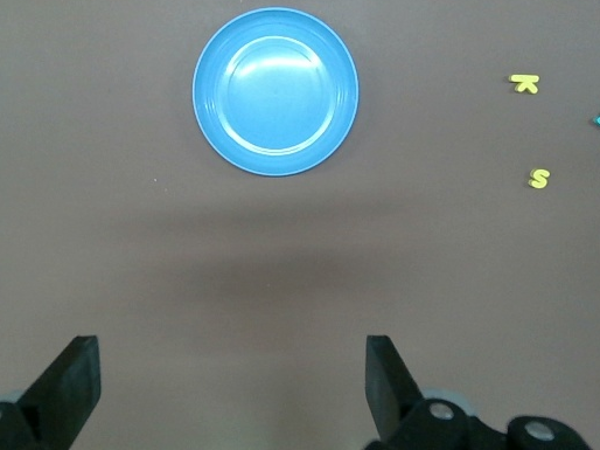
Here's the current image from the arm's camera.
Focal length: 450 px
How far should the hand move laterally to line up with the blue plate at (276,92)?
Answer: Roughly 26 millimetres right.
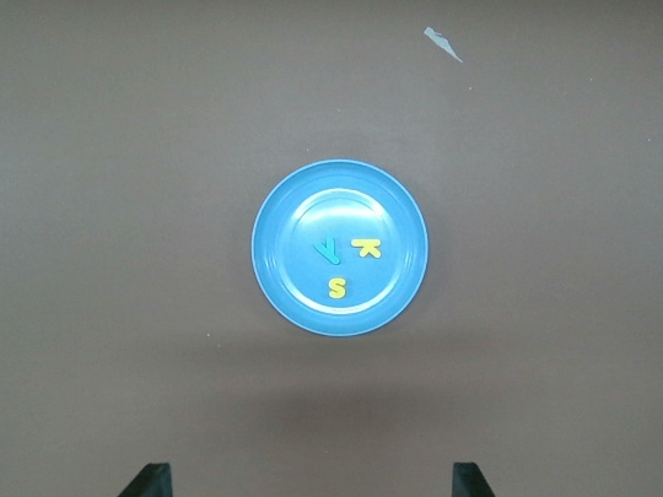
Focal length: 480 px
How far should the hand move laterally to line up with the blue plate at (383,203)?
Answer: Roughly 55 millimetres right.
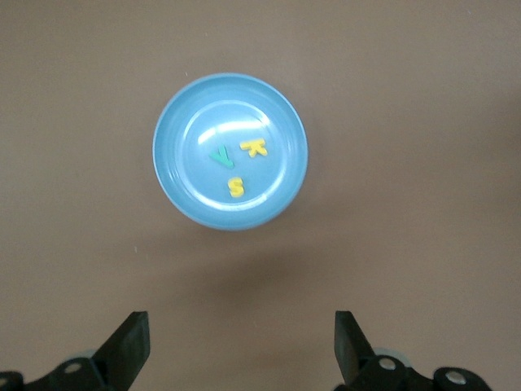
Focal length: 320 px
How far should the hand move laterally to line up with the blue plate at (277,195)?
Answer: Roughly 29 millimetres right.
